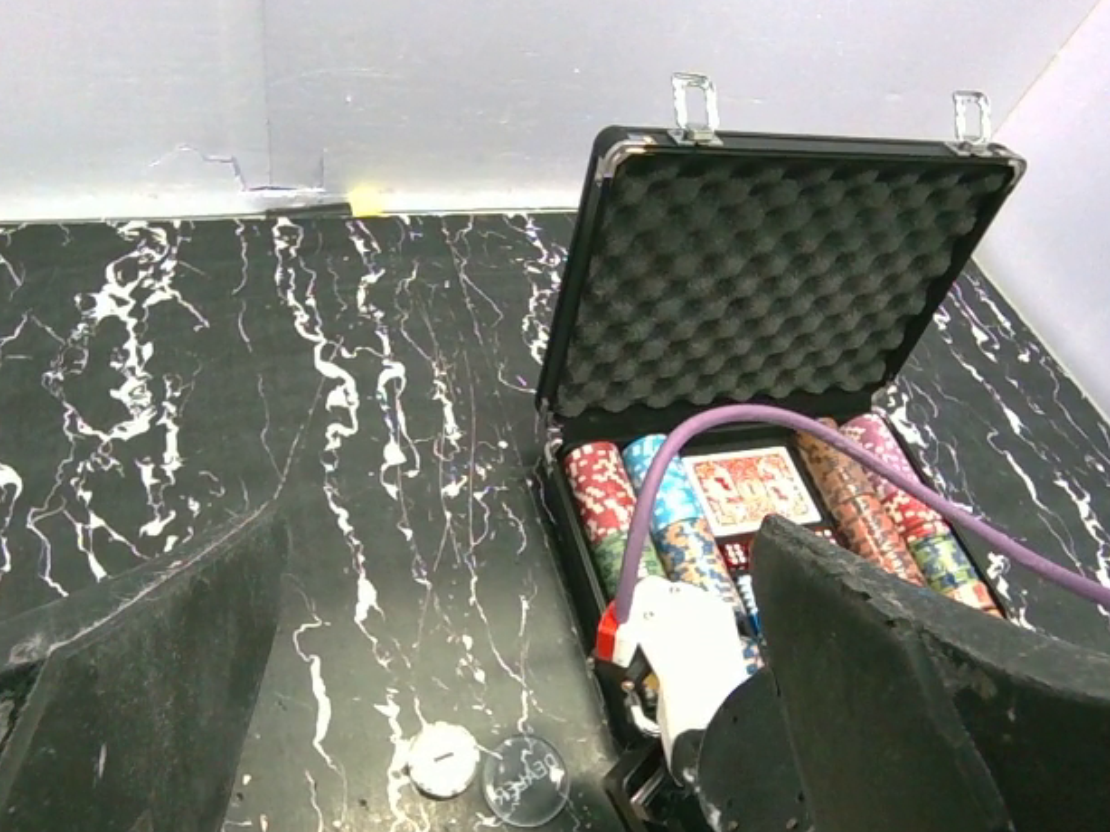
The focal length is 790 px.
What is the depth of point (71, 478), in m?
0.486
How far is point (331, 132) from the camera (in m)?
0.648
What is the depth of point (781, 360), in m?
0.581
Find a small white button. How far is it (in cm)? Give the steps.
Location: (443, 758)
Edges: (413, 784), (464, 729)
Size in the image = sqrt((464 - 413)^2 + (784 - 729)^2) = 75 px
Real size ≈ 4.0 cm
Distance = focal length * real size / size in the image = 790 * 4.0 / 75 = 42.1 cm
